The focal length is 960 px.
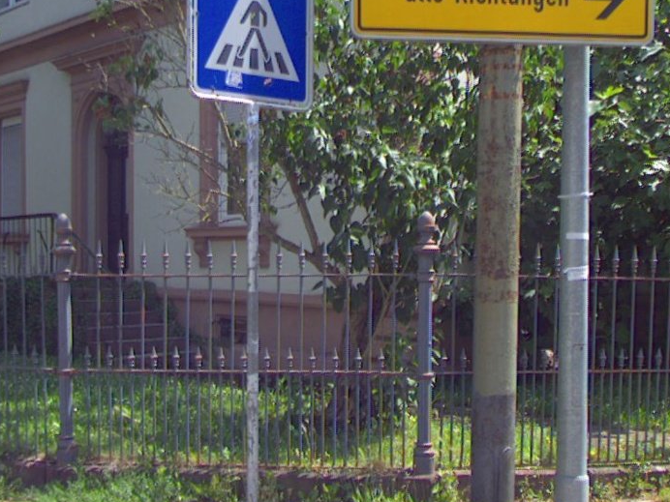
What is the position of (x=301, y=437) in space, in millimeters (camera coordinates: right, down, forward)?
(-246, 1268, 6766)

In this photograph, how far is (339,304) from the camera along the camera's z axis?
22.5ft

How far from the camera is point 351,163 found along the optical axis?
664cm

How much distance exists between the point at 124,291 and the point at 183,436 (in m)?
7.06

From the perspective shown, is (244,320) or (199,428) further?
(244,320)

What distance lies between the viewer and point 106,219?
49.1ft

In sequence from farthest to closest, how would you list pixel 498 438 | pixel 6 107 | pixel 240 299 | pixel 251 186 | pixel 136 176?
pixel 6 107, pixel 136 176, pixel 240 299, pixel 251 186, pixel 498 438

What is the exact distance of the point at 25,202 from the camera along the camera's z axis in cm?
1578

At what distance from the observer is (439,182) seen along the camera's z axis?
7.47 metres

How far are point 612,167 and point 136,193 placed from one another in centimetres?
656

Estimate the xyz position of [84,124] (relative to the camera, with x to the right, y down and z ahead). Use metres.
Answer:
(-3.91, -1.90, 14.71)

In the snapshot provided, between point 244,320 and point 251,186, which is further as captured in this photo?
point 244,320

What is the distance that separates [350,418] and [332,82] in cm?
250

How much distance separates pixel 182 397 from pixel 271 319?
376 centimetres

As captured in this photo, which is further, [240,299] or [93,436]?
[240,299]

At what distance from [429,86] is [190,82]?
2.77 metres

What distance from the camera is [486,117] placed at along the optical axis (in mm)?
5528

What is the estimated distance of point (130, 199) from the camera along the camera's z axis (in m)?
13.6

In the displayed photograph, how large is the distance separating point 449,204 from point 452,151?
16.6 inches

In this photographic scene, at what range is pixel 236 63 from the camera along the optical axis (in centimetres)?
490

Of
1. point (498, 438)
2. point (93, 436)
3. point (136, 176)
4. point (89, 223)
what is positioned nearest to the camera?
point (93, 436)

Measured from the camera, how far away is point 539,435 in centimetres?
711

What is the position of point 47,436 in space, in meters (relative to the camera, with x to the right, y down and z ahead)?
(-1.90, 1.19, 6.16)
